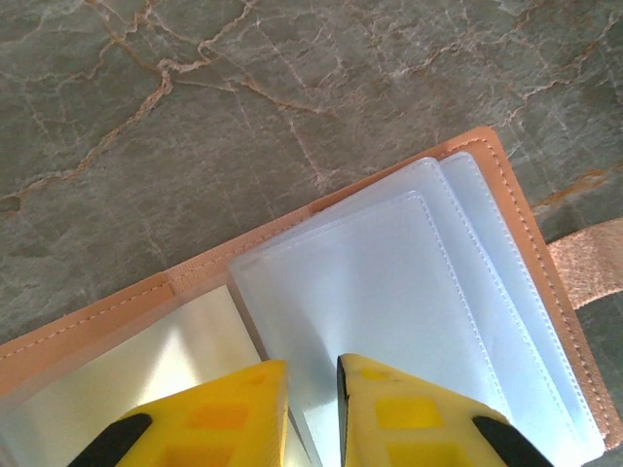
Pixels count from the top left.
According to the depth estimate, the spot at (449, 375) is 0.11 metres from the camera.
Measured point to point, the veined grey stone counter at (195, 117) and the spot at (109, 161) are 0.03 metres apart.
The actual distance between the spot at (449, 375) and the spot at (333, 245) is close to 0.05 metres.
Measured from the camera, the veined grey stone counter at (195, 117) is 0.11 metres away.
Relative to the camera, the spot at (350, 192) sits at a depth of 0.11 metres.
